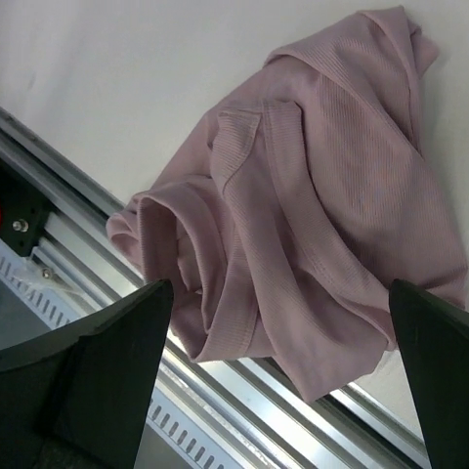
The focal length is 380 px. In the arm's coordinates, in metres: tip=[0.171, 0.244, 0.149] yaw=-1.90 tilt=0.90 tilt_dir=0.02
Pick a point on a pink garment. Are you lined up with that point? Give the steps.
Pink garment: pixel (298, 200)
Spot straight below the gripper: (338, 265)
Gap right in the image ≈ -0.027 m
Gap up in the image ≈ 0.039 m
Image right, in the arm's axes = (cos(yaw), sin(yaw)) = (cos(-1.90), sin(-1.90)) = (-0.323, -0.946)
Image up, in the arm's axes = (-sin(yaw), cos(yaw)) = (0.946, -0.323)
Move = gap right * image right + gap up * image up = -0.027 * (-0.323, -0.946) + 0.039 * (0.946, -0.323) = (0.046, 0.013) m
New position = tip + move = (0.171, 0.244) + (0.046, 0.013) = (0.217, 0.257) m
Length of the move = sqrt(0.046^2 + 0.013^2) = 0.048 m
Lined up (within 0.02 m)? 0.048 >= 0.02, so no
